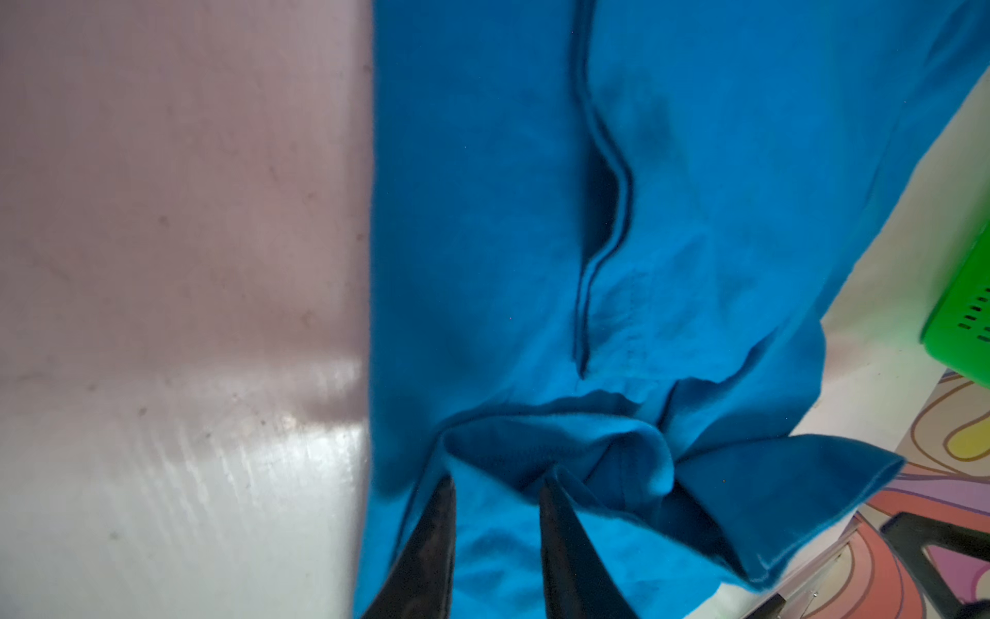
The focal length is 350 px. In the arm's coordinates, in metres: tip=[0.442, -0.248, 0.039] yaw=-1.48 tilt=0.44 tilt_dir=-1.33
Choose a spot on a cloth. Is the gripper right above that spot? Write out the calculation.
Cloth: at (644, 168)
Going straight down, the gripper lands at: (481, 479)
Gap right in the picture ~ 0.031 m
Gap up in the picture ~ 0.079 m
Picture right, in the arm's axes = (cos(yaw), sin(yaw)) = (cos(-1.48), sin(-1.48)) = (0.091, -0.996)
Picture up, in the arm's axes = (-sin(yaw), cos(yaw)) = (0.996, 0.091)
Move = gap right * picture right + gap up * picture up = 0.031 * (0.091, -0.996) + 0.079 * (0.996, 0.091) = (0.082, -0.024) m
Goal = tip + move = (0.442, -0.248) + (0.082, -0.024) = (0.524, -0.272) m
Distance to move = sqrt(0.082**2 + (-0.024)**2) = 0.085 m
Lined up (within 0.02 m)? 0.085 >= 0.02, so no
